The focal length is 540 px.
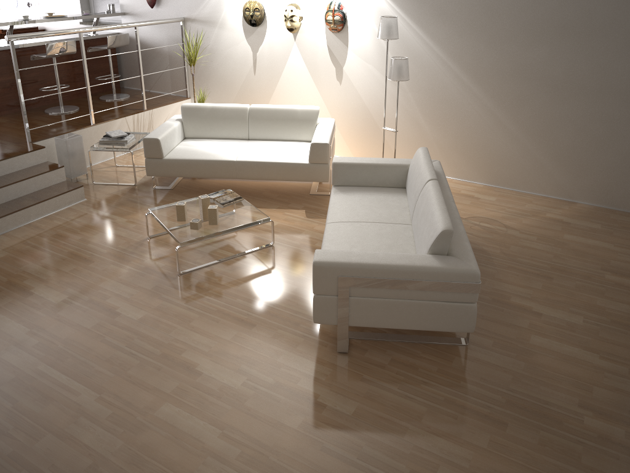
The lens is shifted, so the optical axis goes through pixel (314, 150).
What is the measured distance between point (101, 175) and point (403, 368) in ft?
13.2

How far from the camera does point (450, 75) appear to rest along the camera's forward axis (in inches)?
211

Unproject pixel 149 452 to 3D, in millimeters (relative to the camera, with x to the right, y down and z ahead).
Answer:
(-752, 1372, 2444)

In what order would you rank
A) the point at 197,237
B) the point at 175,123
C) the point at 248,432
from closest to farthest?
the point at 248,432
the point at 197,237
the point at 175,123

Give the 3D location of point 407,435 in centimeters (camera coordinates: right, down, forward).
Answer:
(44, 134, 254)

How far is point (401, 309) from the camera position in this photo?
294 centimetres

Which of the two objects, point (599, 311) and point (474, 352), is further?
point (599, 311)

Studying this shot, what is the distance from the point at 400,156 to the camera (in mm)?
5871

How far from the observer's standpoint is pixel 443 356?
305cm

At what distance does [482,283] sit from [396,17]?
2.47 metres

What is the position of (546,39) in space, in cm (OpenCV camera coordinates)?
(207, -99, 481)

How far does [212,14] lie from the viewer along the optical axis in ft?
21.8

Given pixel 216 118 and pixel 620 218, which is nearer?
pixel 620 218

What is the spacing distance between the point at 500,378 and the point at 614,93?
2.93 m

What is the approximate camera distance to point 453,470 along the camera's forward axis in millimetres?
2357

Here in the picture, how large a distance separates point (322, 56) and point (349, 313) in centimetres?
361

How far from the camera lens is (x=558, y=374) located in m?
2.92

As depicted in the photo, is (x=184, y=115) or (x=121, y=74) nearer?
(x=184, y=115)

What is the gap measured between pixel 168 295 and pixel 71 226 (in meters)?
1.51

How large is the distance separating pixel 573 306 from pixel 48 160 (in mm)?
4973

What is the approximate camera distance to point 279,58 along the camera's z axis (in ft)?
20.8

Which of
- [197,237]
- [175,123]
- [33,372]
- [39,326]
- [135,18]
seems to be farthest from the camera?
[135,18]

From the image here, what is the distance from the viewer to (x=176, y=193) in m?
5.29
